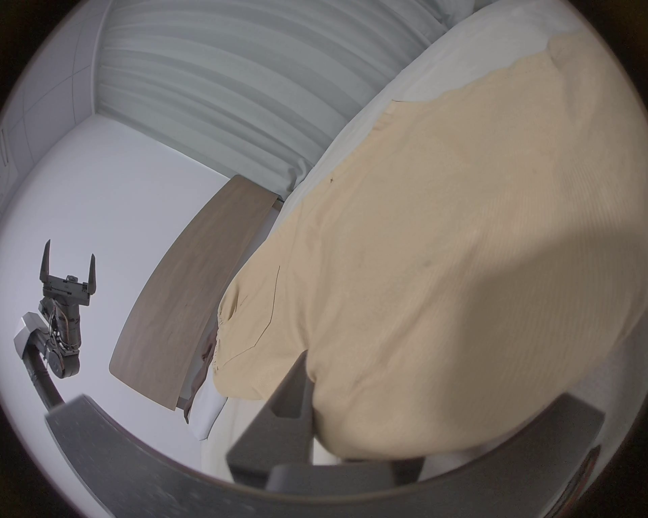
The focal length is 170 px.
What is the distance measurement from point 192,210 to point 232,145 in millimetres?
526

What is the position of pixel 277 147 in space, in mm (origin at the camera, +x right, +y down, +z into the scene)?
(-308, -747, 1028)

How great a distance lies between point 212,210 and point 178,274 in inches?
18.24

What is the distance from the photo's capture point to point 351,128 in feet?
1.898

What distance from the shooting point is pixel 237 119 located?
0.867 meters

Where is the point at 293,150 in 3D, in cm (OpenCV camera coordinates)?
(-19.6, -71.5, 102.6)

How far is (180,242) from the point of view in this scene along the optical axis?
82.6 centimetres

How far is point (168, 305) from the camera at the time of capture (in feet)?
2.234

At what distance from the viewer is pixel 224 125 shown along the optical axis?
0.891 m

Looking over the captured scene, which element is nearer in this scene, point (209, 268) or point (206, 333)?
point (206, 333)

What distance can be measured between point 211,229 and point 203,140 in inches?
27.56

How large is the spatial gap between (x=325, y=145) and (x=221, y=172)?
831 millimetres

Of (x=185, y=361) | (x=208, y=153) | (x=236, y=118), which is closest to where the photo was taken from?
(x=185, y=361)

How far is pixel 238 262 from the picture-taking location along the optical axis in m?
0.976

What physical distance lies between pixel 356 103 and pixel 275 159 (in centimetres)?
62.7

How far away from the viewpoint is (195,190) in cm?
104.6

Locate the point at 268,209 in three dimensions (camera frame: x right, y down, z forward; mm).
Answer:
(-403, -367, 1237)

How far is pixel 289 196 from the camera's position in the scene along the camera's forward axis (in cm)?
118.1

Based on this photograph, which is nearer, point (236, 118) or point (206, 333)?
point (206, 333)

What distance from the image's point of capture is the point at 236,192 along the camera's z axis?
1.145 meters

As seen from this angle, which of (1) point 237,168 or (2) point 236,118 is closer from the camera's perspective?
(2) point 236,118

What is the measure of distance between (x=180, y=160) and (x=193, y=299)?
1.139 m

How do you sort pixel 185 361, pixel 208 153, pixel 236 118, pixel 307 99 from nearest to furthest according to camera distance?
pixel 185 361 < pixel 307 99 < pixel 236 118 < pixel 208 153
